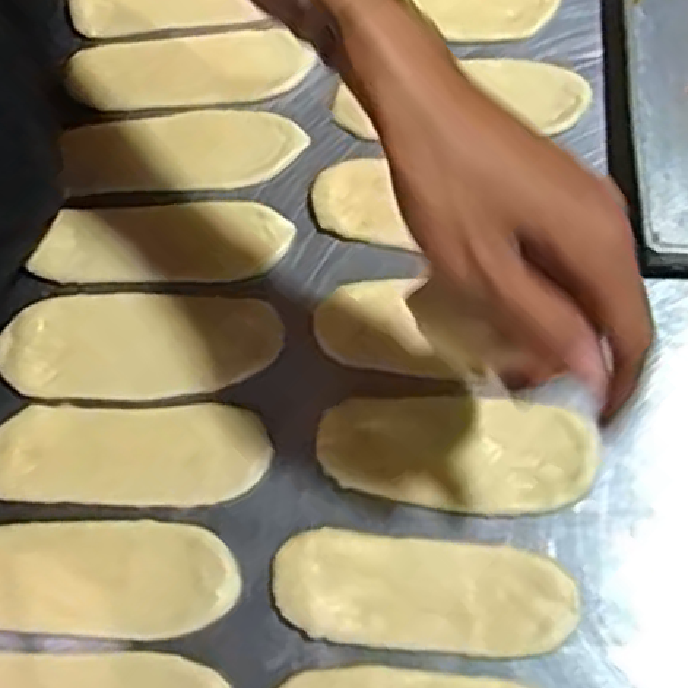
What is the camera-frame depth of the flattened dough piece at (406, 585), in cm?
46.6
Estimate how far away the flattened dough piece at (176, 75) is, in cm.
60.9
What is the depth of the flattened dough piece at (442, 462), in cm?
49.7
